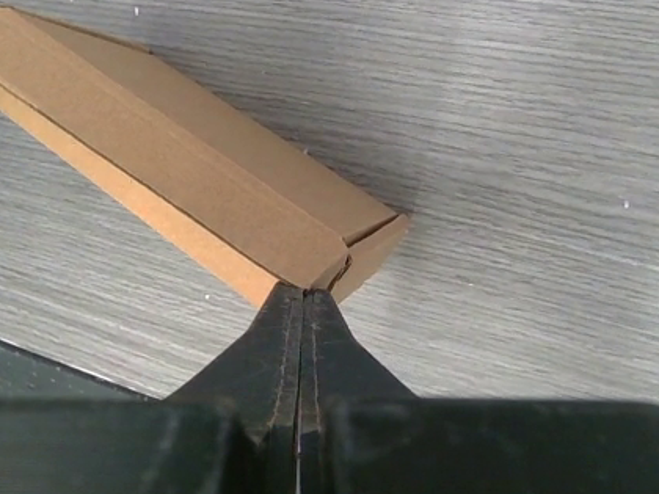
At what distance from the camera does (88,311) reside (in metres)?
0.291

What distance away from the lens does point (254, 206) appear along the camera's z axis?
0.504 ft

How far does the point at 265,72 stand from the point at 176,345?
0.128 metres

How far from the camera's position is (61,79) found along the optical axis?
0.167m

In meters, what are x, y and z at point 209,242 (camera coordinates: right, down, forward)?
(-0.029, -0.001, 0.149)

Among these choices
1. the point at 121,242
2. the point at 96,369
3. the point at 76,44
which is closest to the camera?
the point at 76,44

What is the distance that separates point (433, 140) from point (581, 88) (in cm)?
5.2

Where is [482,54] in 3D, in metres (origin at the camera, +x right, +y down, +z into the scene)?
(0.053, -0.067, 0.211)

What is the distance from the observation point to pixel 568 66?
0.203m

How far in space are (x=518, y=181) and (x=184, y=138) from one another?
0.388 feet

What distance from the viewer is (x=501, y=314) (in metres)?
0.228

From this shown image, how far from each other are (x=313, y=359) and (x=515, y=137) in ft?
0.474

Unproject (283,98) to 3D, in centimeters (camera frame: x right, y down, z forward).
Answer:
(-1.8, -5.8, 23.8)

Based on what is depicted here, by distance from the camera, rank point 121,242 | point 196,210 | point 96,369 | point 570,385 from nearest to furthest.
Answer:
point 196,210
point 570,385
point 121,242
point 96,369

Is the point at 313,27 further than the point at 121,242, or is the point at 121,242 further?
the point at 121,242

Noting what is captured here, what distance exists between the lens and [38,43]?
0.172 meters

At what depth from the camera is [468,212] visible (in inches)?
8.82

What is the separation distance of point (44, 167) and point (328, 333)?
22.3 cm

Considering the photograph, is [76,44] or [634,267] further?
[634,267]

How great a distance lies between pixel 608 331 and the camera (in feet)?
0.712

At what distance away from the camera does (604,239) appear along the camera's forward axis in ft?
0.693

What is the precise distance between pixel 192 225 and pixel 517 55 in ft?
0.420

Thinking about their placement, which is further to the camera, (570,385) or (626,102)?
(570,385)
